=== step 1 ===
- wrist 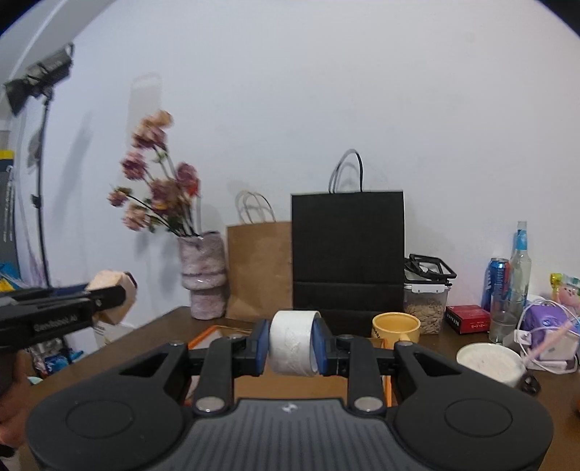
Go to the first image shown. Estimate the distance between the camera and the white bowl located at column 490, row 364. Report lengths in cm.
about 31.6 cm
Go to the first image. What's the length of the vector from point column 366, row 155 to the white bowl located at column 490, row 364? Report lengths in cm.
about 54.3 cm
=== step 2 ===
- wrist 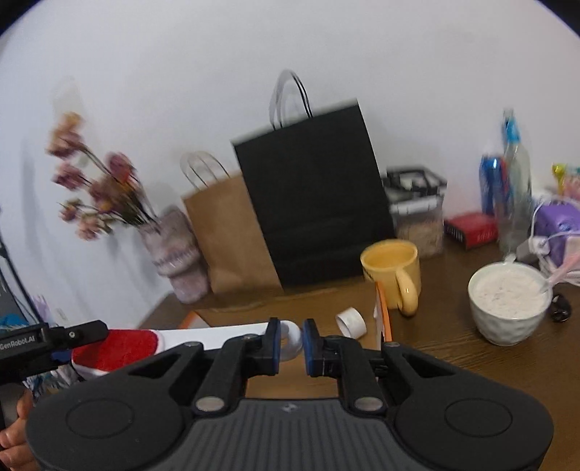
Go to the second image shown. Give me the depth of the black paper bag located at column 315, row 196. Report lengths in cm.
about 48.9 cm
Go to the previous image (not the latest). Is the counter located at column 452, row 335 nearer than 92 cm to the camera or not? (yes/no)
yes
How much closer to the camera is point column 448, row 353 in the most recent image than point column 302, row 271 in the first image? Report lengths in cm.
32.8 cm
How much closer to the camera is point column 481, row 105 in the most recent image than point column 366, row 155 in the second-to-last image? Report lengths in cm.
21.9 cm
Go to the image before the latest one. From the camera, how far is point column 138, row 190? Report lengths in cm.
about 85.4 cm
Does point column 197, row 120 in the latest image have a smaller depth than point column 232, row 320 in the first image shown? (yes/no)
yes
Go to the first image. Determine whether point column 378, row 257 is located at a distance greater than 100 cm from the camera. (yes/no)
no
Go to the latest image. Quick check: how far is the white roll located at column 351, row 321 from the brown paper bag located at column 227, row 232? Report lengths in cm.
about 37.6 cm
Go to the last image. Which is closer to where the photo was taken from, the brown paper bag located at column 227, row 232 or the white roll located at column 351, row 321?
the white roll
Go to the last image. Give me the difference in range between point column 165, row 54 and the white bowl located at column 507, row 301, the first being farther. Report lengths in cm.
about 22.9 cm
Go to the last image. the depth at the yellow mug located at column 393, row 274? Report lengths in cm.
about 37.9 cm
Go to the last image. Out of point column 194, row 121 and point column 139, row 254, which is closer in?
point column 194, row 121
